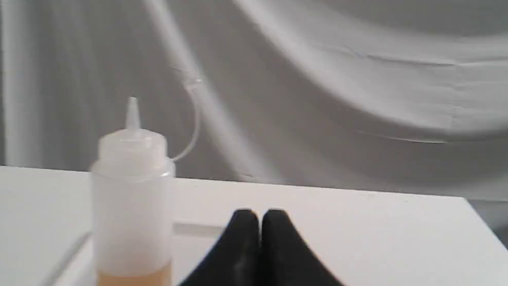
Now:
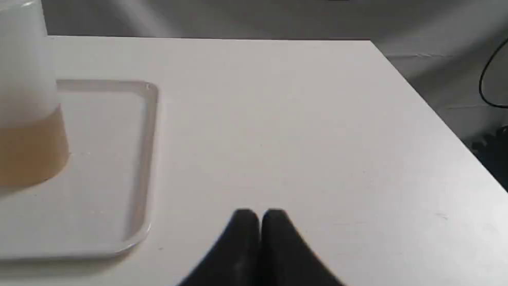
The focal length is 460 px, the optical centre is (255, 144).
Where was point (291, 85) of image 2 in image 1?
[382, 242]
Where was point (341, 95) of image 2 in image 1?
[435, 258]
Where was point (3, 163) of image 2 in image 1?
out of view
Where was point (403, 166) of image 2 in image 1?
out of view
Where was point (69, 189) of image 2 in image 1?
out of view
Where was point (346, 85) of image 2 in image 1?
[440, 247]
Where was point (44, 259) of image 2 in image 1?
out of view
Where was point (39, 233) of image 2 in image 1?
out of view
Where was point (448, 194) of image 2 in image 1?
out of view
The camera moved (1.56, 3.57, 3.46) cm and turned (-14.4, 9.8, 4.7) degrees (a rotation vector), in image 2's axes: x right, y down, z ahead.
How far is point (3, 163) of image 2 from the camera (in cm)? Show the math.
Same point in image 1: out of view, so can't triangulate
Estimated depth ≈ 33.8 cm
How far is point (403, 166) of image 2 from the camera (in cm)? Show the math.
Same point in image 1: out of view, so can't triangulate
Estimated depth ≈ 43.4 cm
